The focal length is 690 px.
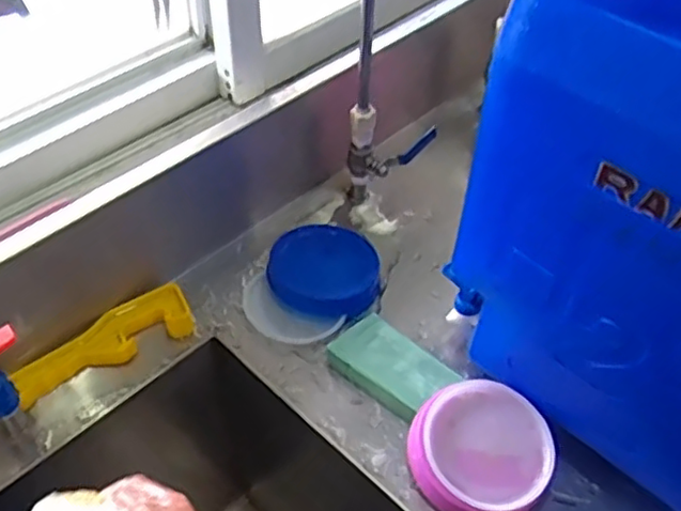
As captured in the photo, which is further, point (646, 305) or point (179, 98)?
point (179, 98)

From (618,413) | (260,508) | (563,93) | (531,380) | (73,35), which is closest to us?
(563,93)

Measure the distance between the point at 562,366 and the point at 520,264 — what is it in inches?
3.67

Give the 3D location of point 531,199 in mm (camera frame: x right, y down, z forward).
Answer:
(135, -40, 495)

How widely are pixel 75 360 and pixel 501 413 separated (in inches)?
15.92

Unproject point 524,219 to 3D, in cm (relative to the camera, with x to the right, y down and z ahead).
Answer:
(13.4, -2.6, 51.1)

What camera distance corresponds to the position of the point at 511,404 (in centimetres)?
61.0

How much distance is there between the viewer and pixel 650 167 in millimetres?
421

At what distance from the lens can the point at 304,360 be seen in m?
0.70

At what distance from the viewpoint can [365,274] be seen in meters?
0.73

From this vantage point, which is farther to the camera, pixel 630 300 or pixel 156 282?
pixel 156 282

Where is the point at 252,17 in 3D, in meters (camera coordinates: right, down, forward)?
(-0.089, -0.241, 0.707)

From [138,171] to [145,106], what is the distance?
9.4 cm

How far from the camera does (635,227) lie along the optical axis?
0.44m

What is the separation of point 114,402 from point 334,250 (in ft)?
0.88

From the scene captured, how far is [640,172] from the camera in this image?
425mm

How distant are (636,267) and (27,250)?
51.6cm

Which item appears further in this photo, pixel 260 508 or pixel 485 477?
pixel 260 508

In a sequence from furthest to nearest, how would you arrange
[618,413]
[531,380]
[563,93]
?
[531,380] → [618,413] → [563,93]

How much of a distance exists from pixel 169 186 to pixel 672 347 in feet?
1.67

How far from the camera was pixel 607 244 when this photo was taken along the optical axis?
1.507 feet

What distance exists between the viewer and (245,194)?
807 millimetres

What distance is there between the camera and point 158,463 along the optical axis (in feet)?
3.47
